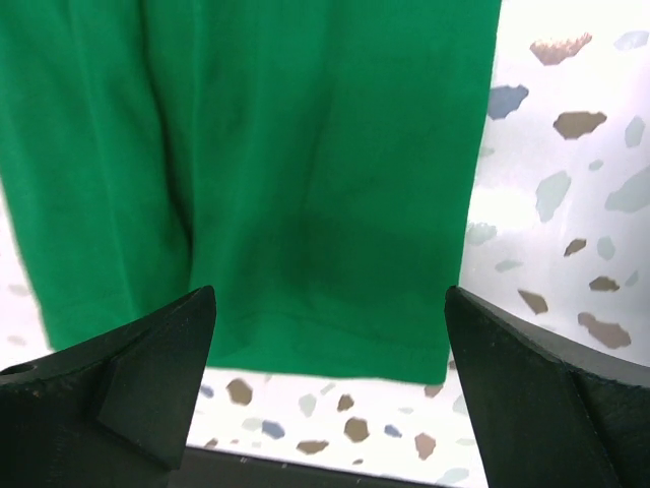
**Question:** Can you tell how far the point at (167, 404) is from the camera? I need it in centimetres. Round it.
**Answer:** The point at (167, 404) sits about 11 centimetres away.

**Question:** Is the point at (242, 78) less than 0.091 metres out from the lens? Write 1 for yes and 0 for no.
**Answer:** 0

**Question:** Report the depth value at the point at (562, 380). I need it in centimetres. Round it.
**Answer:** The camera is 7 centimetres from the point at (562, 380).

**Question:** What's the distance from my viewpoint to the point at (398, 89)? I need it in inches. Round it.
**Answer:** Around 6 inches.

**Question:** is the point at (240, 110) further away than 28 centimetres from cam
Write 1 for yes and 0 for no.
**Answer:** 0

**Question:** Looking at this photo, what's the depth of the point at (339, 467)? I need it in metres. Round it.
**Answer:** Depth: 0.24 metres.

